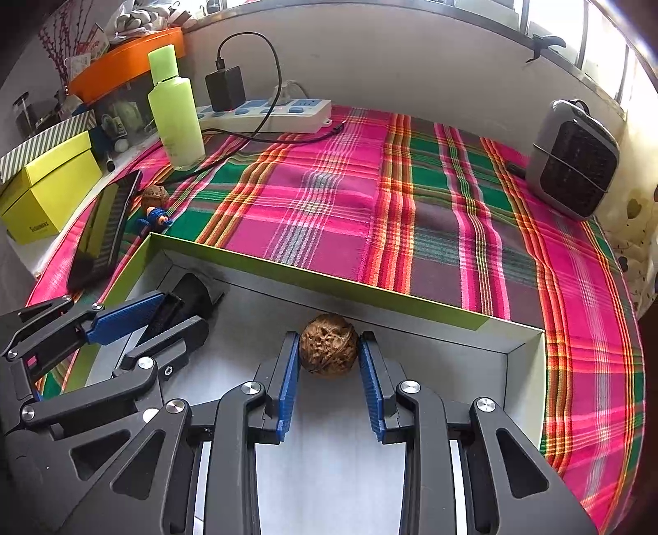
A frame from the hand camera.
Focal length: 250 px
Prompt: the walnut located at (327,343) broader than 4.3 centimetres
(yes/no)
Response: no

